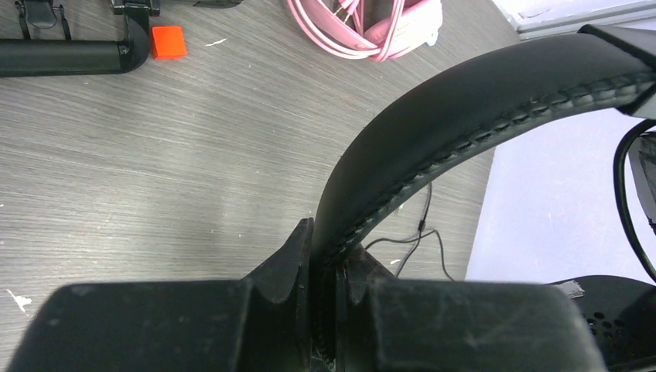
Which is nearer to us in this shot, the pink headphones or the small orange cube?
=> The small orange cube
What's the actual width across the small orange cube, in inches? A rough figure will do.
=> 1 inch
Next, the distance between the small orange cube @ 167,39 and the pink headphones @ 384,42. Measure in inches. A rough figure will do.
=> 10 inches
